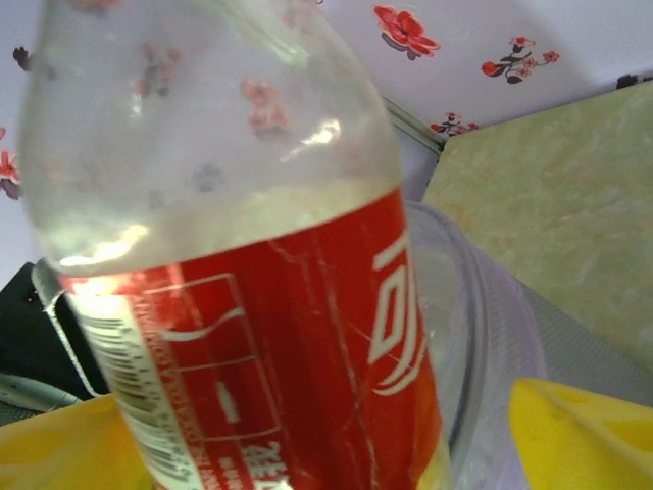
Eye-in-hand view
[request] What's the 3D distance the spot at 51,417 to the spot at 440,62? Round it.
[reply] Approximately 71 cm
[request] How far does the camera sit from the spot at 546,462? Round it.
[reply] Approximately 8 cm
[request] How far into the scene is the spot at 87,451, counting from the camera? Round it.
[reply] Approximately 7 cm
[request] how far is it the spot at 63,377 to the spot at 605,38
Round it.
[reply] Approximately 63 cm
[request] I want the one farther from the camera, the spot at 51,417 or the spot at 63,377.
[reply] The spot at 63,377
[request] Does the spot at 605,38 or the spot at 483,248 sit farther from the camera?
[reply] The spot at 483,248
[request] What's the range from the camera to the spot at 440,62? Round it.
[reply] Approximately 65 cm
